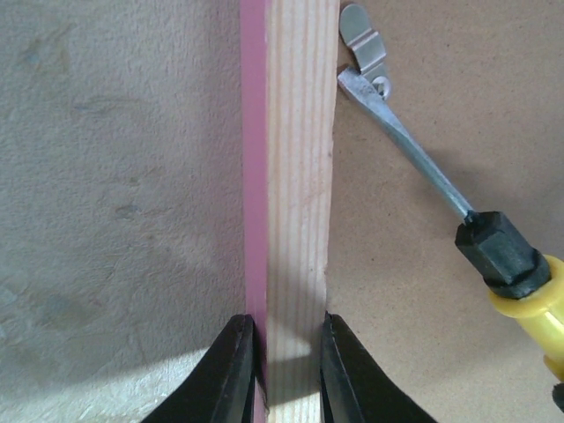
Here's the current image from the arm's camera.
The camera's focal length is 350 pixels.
Follow the gripper's pointing line: does it get within 3.9 cm of the small metal clip? Answer yes or no.
no
How far must I push the gripper forward so the fingertips line up with the small metal clip? (in centimetres)
2.5 cm
